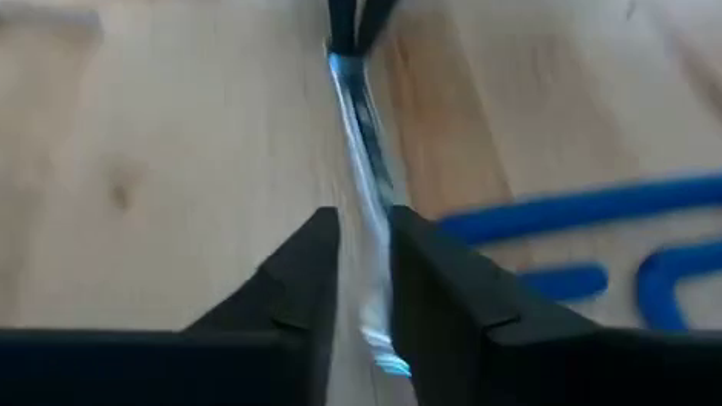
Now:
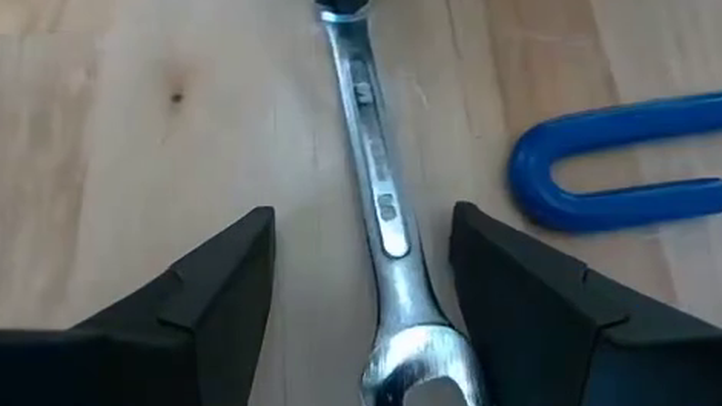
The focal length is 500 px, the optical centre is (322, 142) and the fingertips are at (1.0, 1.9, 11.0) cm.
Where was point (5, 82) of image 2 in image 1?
out of view
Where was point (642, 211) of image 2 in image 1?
[537, 290]
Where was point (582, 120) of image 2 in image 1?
[481, 213]
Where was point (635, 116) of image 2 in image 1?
[526, 207]
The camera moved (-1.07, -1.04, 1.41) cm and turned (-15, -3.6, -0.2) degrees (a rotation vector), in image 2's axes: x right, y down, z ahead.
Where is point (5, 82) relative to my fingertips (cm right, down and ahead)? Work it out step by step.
Same point in image 1: out of view, so can't triangulate
Estimated depth ≈ 12.8 cm
Right of the camera = (x - centre x) · depth / focal length = (5 - 322) · 12.8 / 500 = -8.1 cm
Down from the camera = (y - centre y) · depth / focal length = (82 - 142) · 12.8 / 500 = -1.5 cm
Offset = (right, down, depth) - fingertips = (-8.1, -1.5, 12.8) - (1.0, 1.9, 11.0) = (-9.1, -3.4, 1.8) cm
Between the fingers? no
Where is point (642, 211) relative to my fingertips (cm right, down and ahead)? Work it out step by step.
Same point in image 1: (537, 290)
Lens distortion: small
Corrected for the turn = (537, 290) rotated by (15, 3.6, 0.2) degrees = (565, 158)
Shift in x = 565 - 642 = -77 px
Pixels from centre = 565 - 322 = 243 px
Depth = (focal length · move right - pixels from centre · move ahead) / shift = (500 · (-1.07) - 243 · 1.41) / (-77) = (-535 - 342.63) / (-77) = -877.63 / (-77) = 11.4 cm
Right of the camera = (x - centre x) · depth / focal length = (642 - 322) · 11.4 / 500 = 7.3 cm
Down from the camera = (y - centre y) · depth / focal length = (211 - 142) · 11.4 / 500 = 1.6 cm
Offset = (right, down, depth) - fingertips = (7.3, 1.6, 11.4) - (1.0, 1.9, 11.0) = (6.3, -0.3, 0.4) cm
Between the fingers? no
